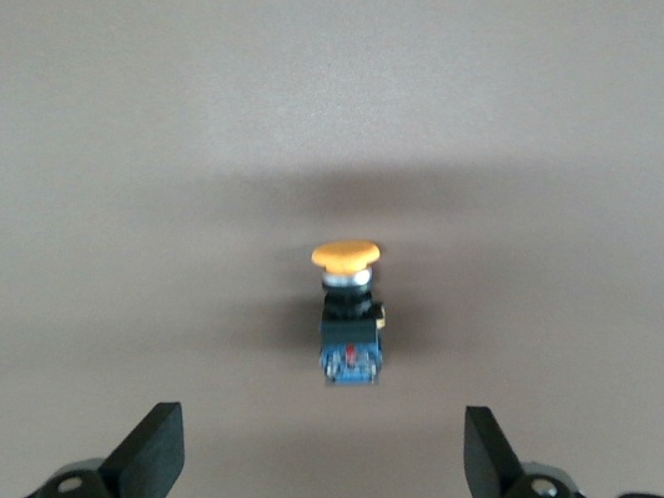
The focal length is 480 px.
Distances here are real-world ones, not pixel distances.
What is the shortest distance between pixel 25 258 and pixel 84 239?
0.04 m

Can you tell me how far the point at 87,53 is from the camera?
278mm

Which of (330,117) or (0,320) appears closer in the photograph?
(330,117)

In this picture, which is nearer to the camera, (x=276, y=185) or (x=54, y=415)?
(x=276, y=185)

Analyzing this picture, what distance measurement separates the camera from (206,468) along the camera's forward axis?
12.92 inches

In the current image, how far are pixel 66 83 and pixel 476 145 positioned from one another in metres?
0.24

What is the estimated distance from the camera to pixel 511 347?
297 millimetres

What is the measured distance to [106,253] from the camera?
30.2cm

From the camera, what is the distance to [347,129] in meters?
0.28

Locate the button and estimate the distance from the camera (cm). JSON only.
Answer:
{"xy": [348, 303], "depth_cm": 27.6}

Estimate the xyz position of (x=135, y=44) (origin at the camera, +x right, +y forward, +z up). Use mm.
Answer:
(-110, 275, 115)

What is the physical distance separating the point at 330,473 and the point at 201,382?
0.10 meters

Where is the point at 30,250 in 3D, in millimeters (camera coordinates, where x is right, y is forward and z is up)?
(-184, 305, -1)

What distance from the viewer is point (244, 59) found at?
273 millimetres

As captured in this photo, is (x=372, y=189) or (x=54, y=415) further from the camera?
(x=54, y=415)

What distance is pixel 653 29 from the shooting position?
0.834 feet

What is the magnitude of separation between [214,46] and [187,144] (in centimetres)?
5.7

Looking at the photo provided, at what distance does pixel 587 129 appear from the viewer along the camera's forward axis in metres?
0.27
